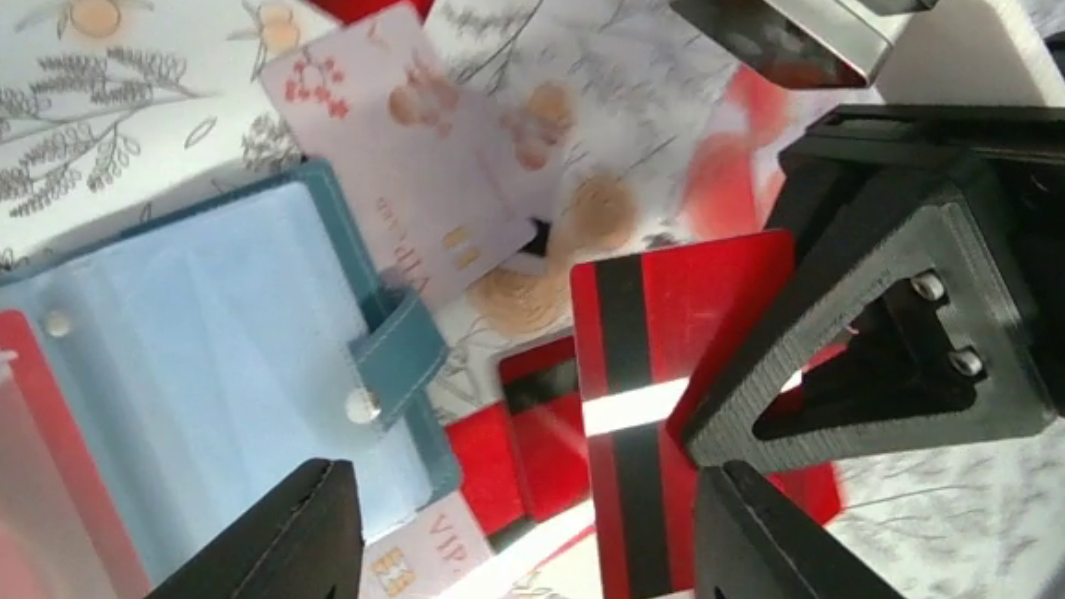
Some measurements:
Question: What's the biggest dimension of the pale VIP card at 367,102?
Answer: Approximately 8.6 cm.

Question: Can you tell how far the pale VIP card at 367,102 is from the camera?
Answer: Approximately 24.0 cm.

